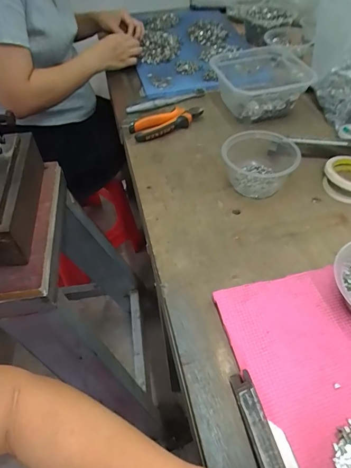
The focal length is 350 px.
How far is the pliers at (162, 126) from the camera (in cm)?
68.0
